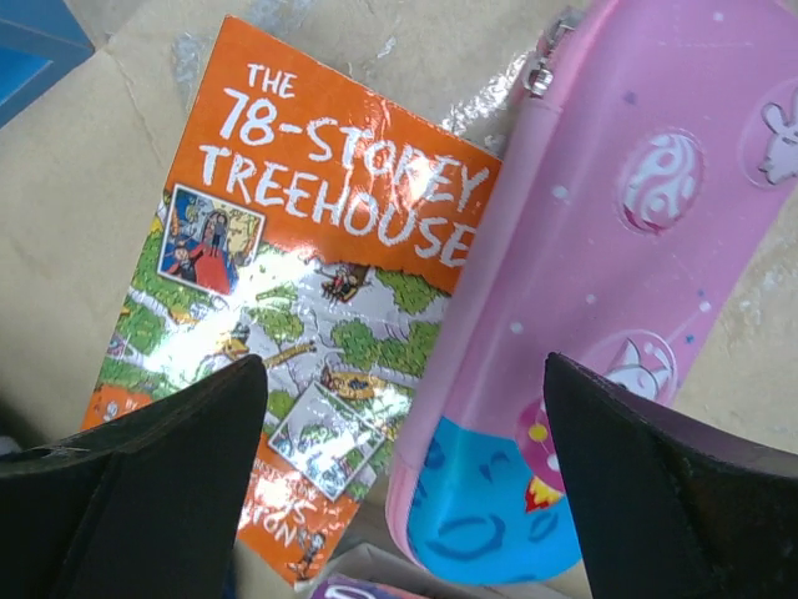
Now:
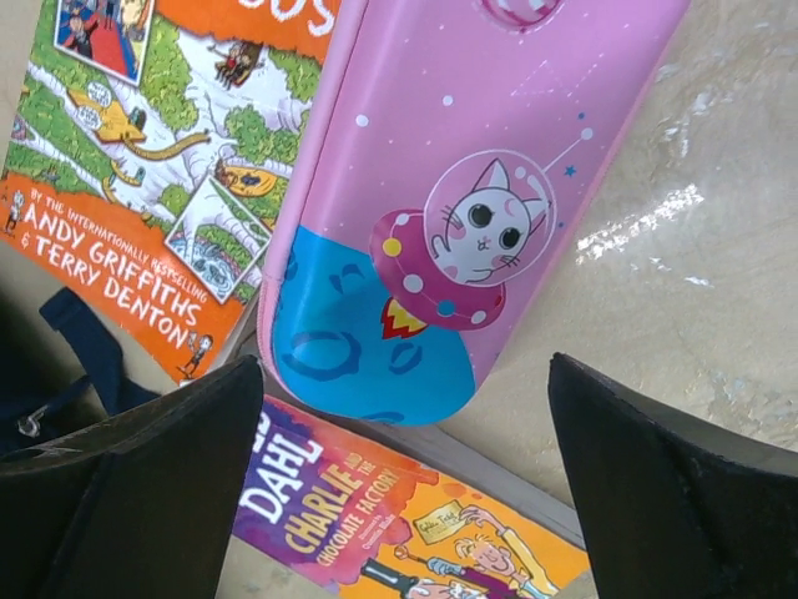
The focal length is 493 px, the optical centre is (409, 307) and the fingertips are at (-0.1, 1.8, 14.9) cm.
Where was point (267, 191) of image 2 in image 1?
[375, 394]
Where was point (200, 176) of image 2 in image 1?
[305, 382]
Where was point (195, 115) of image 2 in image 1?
[300, 328]
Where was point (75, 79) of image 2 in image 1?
[177, 300]
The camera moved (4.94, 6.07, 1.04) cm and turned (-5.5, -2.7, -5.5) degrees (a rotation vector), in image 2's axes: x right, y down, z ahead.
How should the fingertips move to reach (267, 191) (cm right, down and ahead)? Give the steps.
Same point in image 1: (375, 394)
Lens distortion: small
With the camera's turn undone = (375, 394) rotated by (5.5, 2.7, 5.5) degrees = (393, 343)
Shift in y = 343 - 191 = 152 px
Pixels from centre = 343 - 307 = 36 px
Depth = (focal length × move down - pixels from centre × move ahead) / shift = (493 × 6.07 - 36 × 1.04) / 152 = (2992.51 - 37.44) / 152 = 2955.07 / 152 = 19.4 cm
Right of the camera = (x - centre x) × depth / focal length = (267 - 409) × 19.4 / 493 = -5.6 cm
Down from the camera = (y - centre y) × depth / focal length = (191 - 307) × 19.4 / 493 = -4.6 cm
Offset = (right, down, depth) - fingertips = (-5.6, -4.6, 19.4) - (-0.1, 1.8, 14.9) = (-5.5, -6.4, 4.5) cm
Between the fingers? no
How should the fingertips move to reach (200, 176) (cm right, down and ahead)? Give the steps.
Same point in image 1: (305, 382)
Lens distortion: small
With the camera's turn undone = (305, 382) rotated by (5.5, 2.7, 5.5) degrees = (326, 325)
Shift in y = 325 - 176 = 149 px
Pixels from centre = 325 - 307 = 18 px
Depth = (focal length × move down - pixels from centre × move ahead) / shift = (493 × 6.07 - 18 × 1.04) / 149 = (2992.51 - 18.72) / 149 = 2973.79 / 149 = 20.0 cm
Right of the camera = (x - centre x) × depth / focal length = (200 - 409) × 20.0 / 493 = -8.5 cm
Down from the camera = (y - centre y) × depth / focal length = (176 - 307) × 20.0 / 493 = -5.3 cm
Offset = (right, down, depth) - fingertips = (-8.5, -5.3, 20.0) - (-0.1, 1.8, 14.9) = (-8.4, -7.1, 5.1) cm
Between the fingers? no
